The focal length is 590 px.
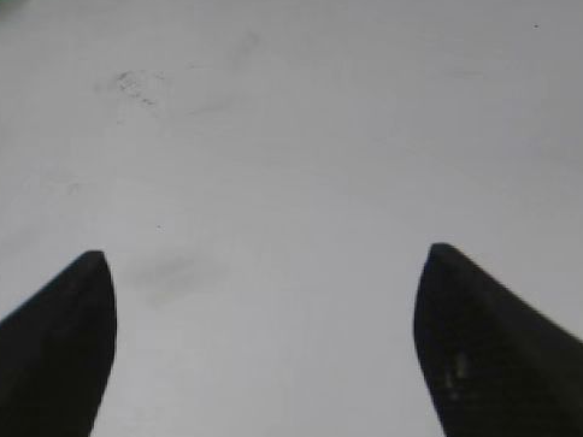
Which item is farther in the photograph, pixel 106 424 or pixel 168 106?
pixel 168 106

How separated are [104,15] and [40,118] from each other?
5.19 inches

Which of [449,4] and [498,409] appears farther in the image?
[449,4]

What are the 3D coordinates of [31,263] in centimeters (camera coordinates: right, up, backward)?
(-17.0, -2.9, -38.7)

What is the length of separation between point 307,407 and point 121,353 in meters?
0.113

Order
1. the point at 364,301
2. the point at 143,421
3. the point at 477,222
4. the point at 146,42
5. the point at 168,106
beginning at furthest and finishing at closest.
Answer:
the point at 146,42
the point at 168,106
the point at 477,222
the point at 364,301
the point at 143,421

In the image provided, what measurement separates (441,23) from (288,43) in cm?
13.2

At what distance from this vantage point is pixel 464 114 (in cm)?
44.3

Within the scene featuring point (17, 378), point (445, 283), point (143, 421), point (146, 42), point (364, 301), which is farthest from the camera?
point (146, 42)

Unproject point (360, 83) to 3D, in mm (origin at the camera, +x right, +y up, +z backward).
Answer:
(55, 107, -466)

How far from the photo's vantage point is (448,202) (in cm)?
40.0

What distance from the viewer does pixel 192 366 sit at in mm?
346

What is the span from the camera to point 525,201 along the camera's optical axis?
1.307ft

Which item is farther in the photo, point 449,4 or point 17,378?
point 449,4

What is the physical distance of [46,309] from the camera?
0.092 m

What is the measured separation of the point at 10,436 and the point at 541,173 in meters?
0.398

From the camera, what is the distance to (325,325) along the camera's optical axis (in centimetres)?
35.6

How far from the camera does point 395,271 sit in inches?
14.72

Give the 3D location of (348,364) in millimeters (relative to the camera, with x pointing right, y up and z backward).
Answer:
(32, -82, -344)

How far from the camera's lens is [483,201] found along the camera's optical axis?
0.400m

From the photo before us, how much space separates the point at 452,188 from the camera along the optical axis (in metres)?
0.406

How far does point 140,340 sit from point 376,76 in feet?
0.883

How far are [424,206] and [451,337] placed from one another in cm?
29.9
